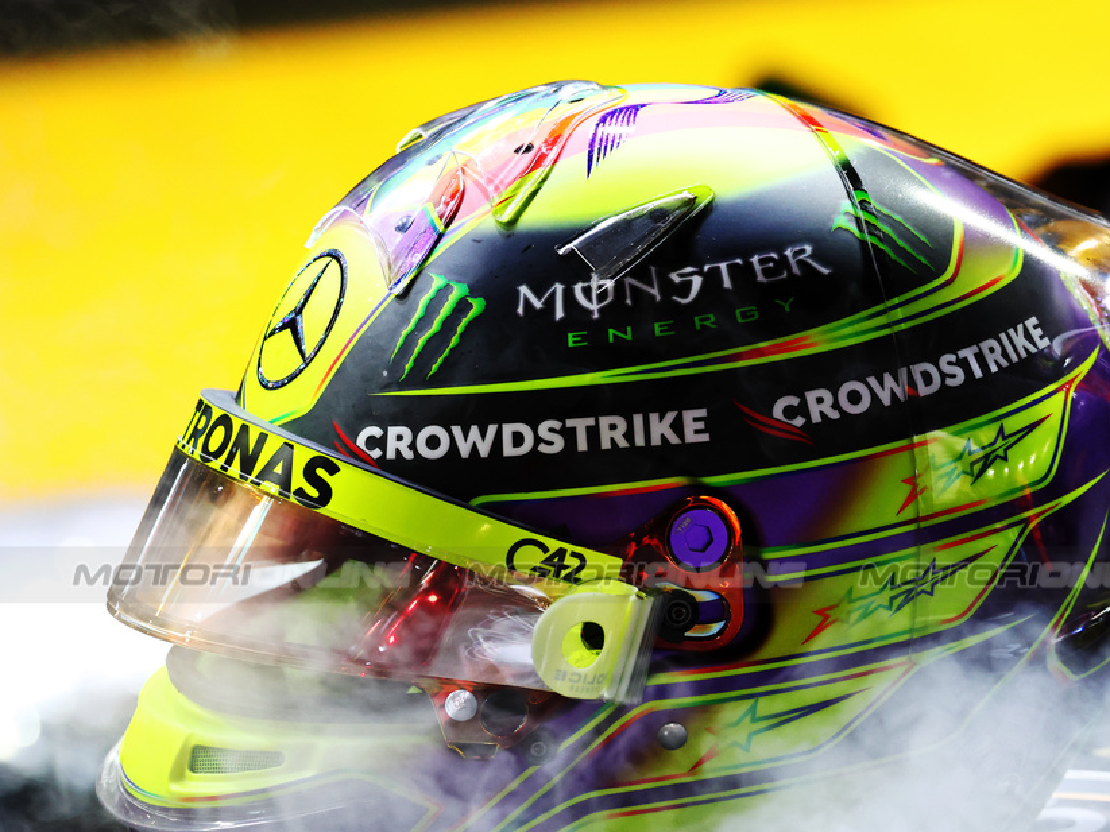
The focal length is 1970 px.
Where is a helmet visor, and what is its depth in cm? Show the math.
Position in the image: (367, 585)
Endpoints: (134, 545), (646, 647)
Span in pixels = sqrt((646 - 134)**2 + (647 - 545)**2) = 522 px
Actual span ~ 14.9 cm
Distance = focal length * actual span / span in pixels = 1970 * 14.9 / 522 = 56.2 cm
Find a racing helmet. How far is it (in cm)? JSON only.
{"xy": [617, 540], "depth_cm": 55.5}
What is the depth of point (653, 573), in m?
0.557
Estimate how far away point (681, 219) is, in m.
0.562
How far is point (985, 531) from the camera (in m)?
0.591
